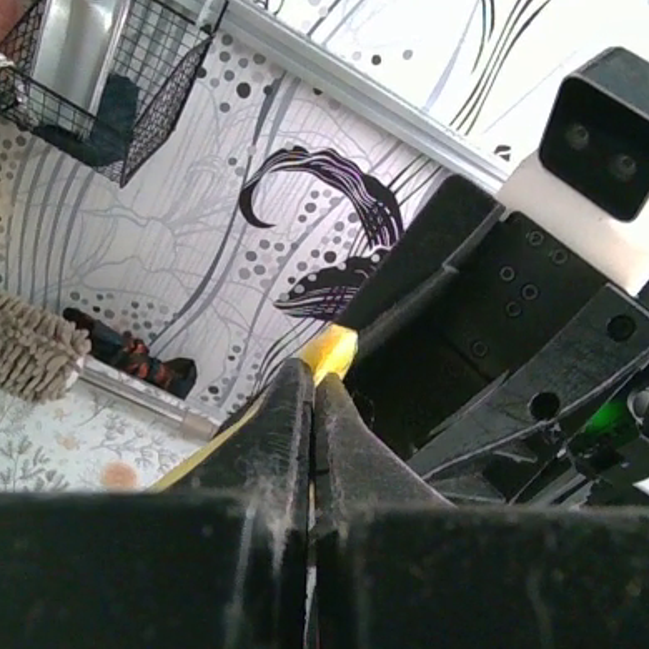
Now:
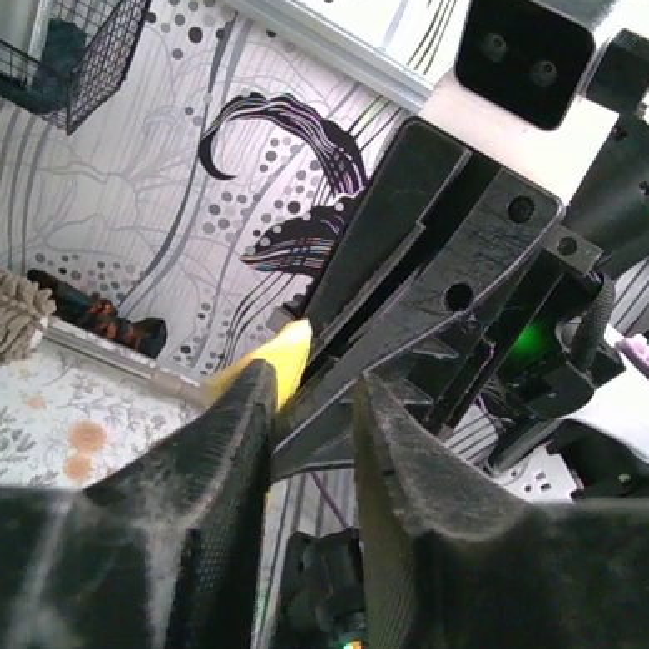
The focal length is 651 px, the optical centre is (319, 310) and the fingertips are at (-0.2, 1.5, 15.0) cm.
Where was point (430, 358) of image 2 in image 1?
[508, 460]
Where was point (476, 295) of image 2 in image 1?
[564, 407]
